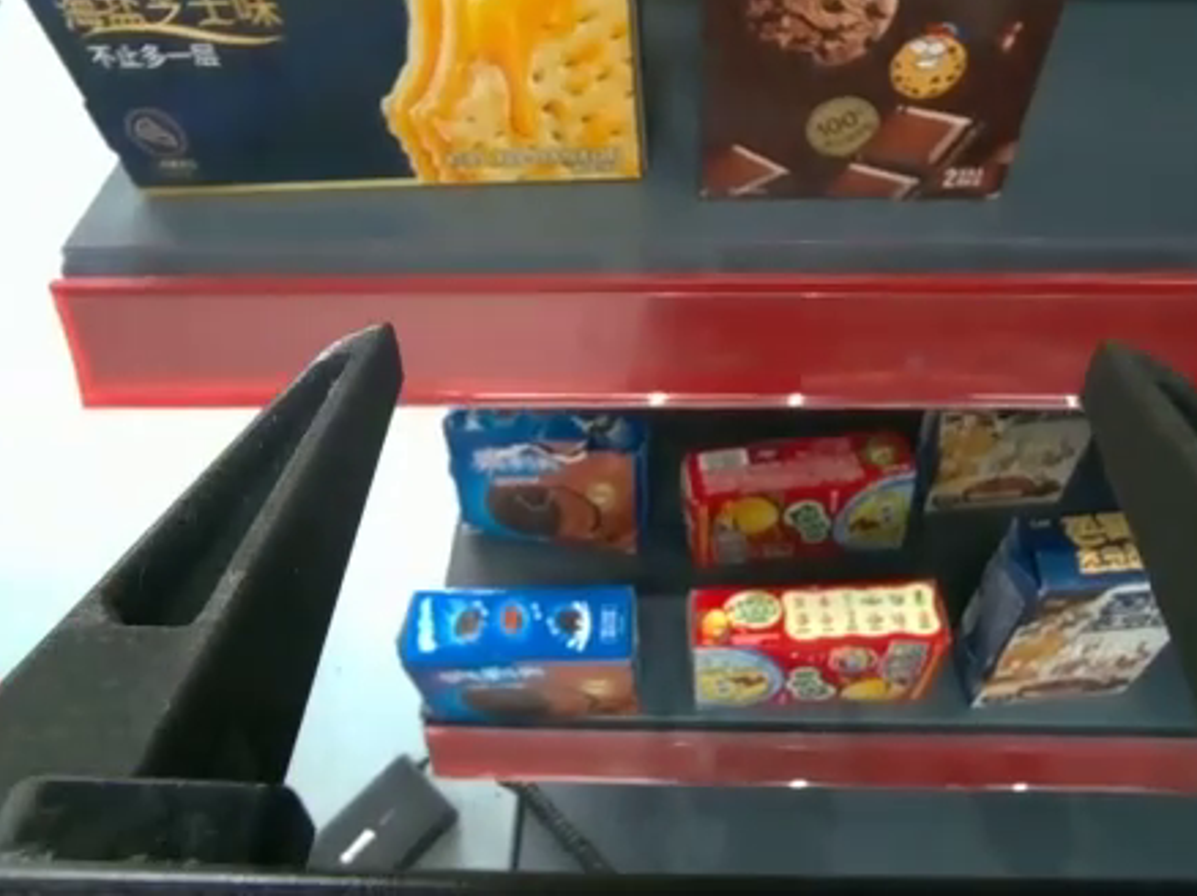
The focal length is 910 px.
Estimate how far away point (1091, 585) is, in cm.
46.1
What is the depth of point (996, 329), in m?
0.241
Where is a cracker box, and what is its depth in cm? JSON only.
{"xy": [386, 50], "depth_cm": 23.3}
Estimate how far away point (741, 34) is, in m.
0.216
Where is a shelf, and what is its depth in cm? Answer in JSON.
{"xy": [892, 337], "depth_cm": 24.3}
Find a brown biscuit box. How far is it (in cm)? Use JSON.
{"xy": [873, 50], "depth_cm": 21.8}
